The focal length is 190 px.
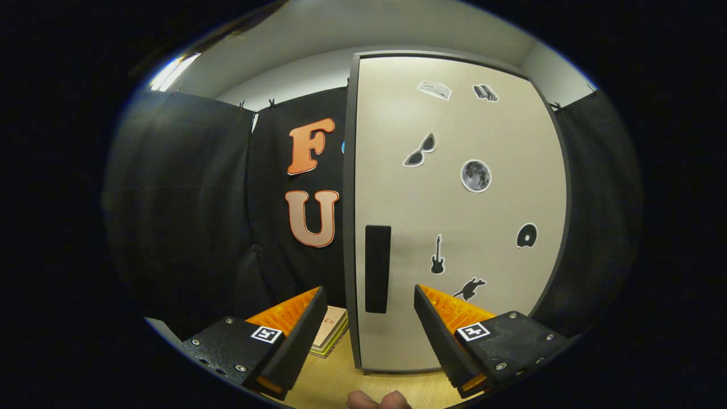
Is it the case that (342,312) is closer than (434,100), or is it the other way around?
(434,100)

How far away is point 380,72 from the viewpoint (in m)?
0.21

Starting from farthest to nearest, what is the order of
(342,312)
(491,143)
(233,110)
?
(233,110) → (342,312) → (491,143)

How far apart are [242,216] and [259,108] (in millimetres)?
822

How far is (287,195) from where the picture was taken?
33.58 inches

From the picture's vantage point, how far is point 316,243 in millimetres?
833

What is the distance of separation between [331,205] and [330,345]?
0.64m

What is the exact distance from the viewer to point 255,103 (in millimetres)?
886

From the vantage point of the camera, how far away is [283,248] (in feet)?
2.90

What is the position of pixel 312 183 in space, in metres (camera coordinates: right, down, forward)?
(-0.259, -0.149, 0.820)

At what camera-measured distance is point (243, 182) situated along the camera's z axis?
33.69 inches

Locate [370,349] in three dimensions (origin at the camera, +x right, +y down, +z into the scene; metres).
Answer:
(0.004, 0.344, 0.297)

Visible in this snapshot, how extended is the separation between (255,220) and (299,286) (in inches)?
18.79

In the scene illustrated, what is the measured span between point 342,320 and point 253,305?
2.050ft

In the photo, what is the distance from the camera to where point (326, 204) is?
2.618 ft

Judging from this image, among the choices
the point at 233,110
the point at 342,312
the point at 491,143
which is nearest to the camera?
the point at 491,143

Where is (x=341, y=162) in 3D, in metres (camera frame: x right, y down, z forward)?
(-0.122, -0.250, 0.782)

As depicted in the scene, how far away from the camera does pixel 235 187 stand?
808 mm

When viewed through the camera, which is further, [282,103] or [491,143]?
[282,103]

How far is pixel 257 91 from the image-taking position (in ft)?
2.87

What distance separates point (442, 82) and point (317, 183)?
0.72 m

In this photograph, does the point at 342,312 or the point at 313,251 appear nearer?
the point at 342,312

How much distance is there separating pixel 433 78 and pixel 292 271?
3.398 feet
